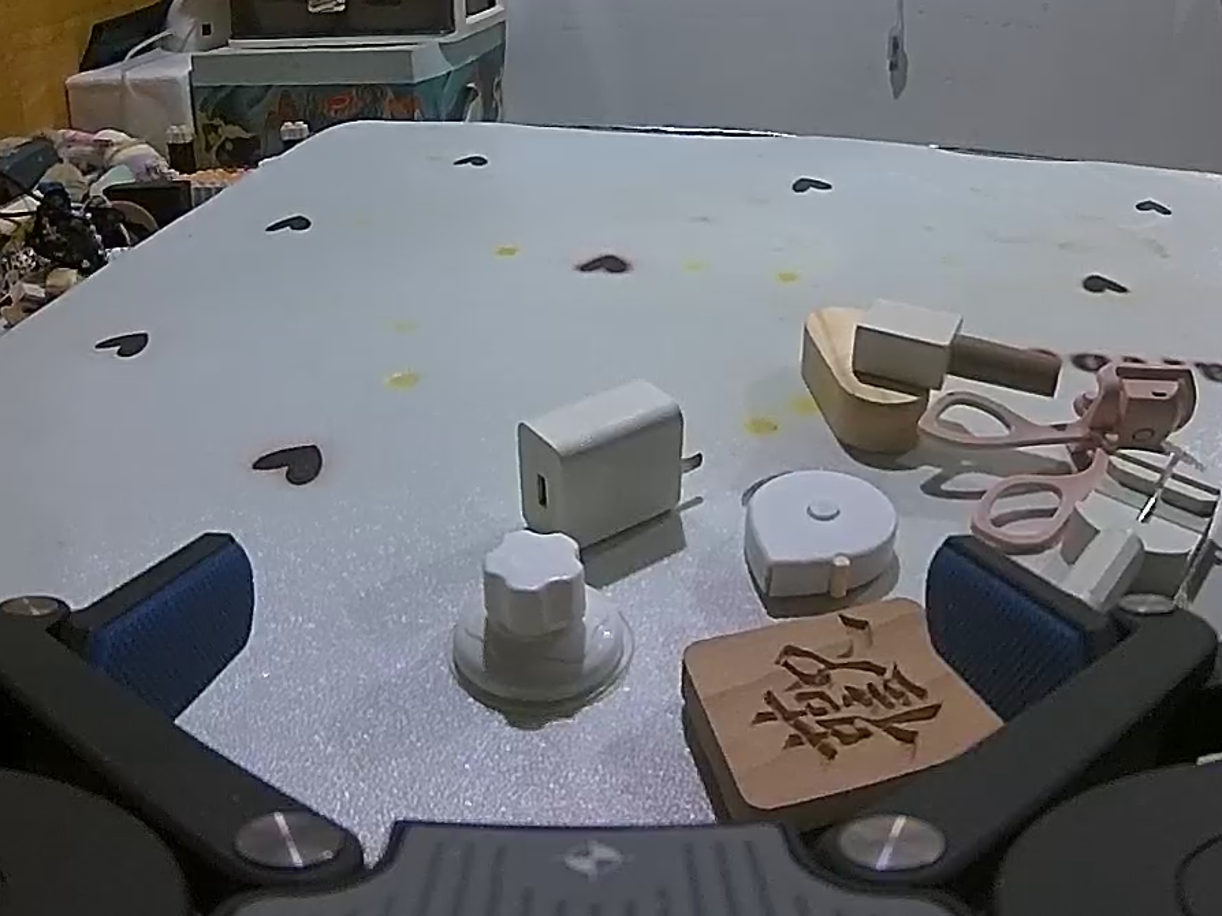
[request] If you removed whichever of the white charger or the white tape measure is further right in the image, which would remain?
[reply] the white charger
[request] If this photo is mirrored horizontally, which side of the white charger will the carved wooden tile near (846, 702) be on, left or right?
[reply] left
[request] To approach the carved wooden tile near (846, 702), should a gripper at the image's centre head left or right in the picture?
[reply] right
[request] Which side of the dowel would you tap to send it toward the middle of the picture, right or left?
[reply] right
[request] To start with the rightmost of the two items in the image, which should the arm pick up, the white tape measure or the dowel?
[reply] the dowel
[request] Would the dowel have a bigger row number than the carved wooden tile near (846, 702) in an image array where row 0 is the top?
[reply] no
